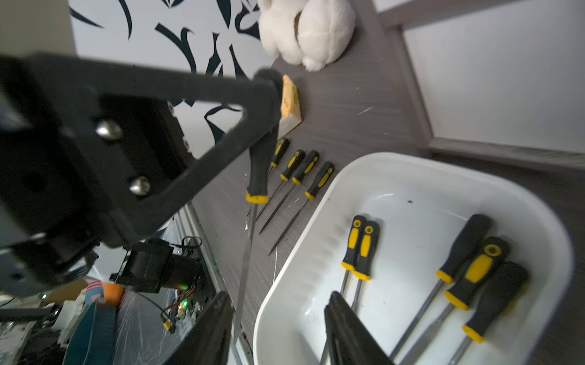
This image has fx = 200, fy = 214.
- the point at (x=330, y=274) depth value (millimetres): 253
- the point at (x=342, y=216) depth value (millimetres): 245
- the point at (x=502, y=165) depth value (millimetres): 185
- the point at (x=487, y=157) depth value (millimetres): 179
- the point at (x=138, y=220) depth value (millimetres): 83
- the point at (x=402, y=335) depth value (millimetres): 185
